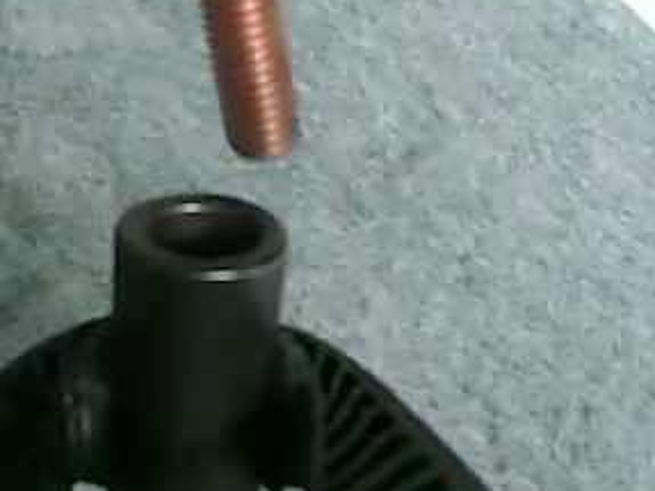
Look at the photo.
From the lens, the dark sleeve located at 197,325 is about 0.11 metres away.
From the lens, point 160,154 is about 0.26 metres away.
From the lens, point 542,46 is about 0.39 metres away.
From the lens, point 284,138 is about 0.12 metres away.
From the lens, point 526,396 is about 0.28 metres away.
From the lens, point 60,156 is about 0.24 metres away.
